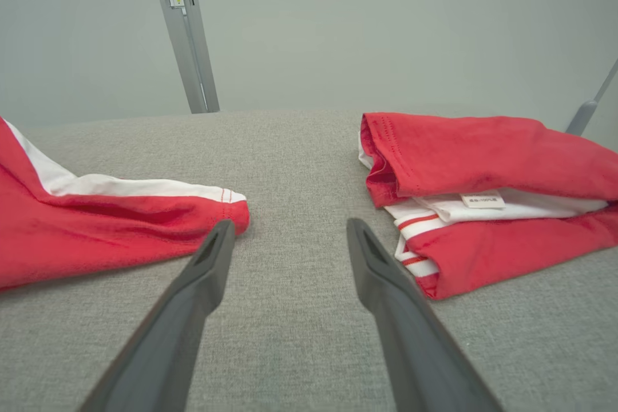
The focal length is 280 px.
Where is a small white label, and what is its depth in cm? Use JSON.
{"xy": [487, 199], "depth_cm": 18.9}
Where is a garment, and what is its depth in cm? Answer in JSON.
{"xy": [439, 156], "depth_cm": 20.5}
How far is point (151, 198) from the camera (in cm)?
19.2
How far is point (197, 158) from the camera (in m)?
0.29
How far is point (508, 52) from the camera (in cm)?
63.0
